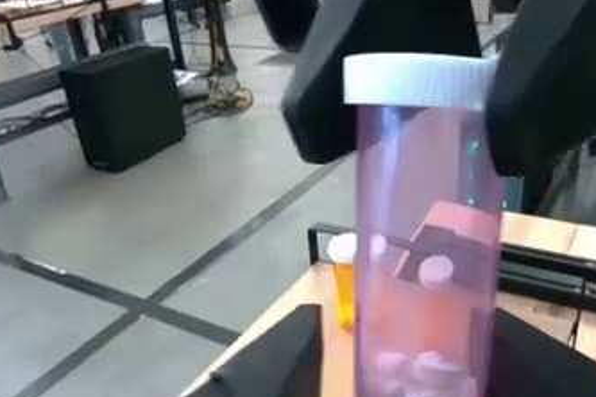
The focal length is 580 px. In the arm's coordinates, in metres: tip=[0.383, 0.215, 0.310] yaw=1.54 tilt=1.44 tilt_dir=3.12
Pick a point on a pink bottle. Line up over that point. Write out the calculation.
Pink bottle: at (419, 256)
Going straight down, the gripper lands at: (409, 334)
Error right in the image ≈ 0.001 m
Error up in the image ≈ -0.013 m (measured parallel to the ground, though from here the point appears above the landing spot)
Image right, in the arm's axes = (cos(yaw), sin(yaw)) = (cos(1.54), sin(1.54)) = (0.031, 1.000)
Image up, in the arm's axes = (-sin(yaw), cos(yaw)) = (-1.000, 0.031)
Move = error right · image right + error up · image up = 0.001 · (0.031, 1.000) + (-0.013) · (-1.000, 0.031) = (0.013, 0.001) m
Goal = tip + move = (0.383, 0.215) + (0.013, 0.001) = (0.396, 0.216) m
Length of the move = √(0.013² + 0.001²) = 0.013 m
Already lined up (within 0.02 m)? 0.013 < 0.02, so yes
